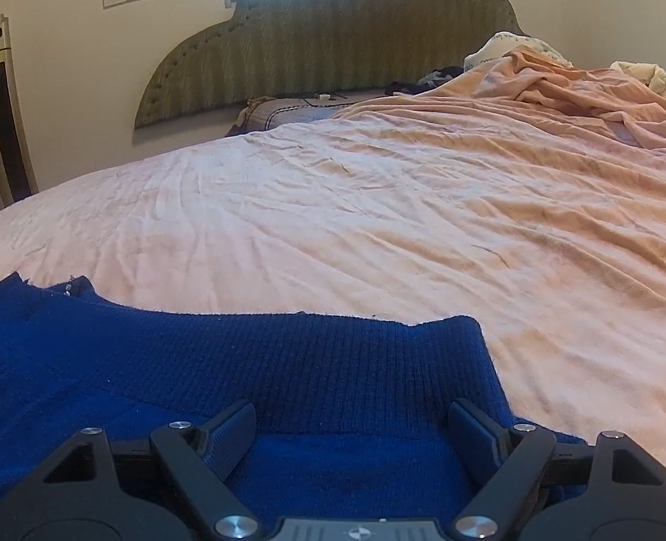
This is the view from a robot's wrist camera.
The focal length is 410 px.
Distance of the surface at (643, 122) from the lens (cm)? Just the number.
53.2
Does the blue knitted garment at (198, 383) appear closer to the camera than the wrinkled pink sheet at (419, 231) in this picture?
yes
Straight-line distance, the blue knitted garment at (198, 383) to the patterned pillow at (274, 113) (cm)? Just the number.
112.2
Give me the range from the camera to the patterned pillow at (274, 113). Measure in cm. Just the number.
113.3
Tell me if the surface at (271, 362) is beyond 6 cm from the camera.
yes
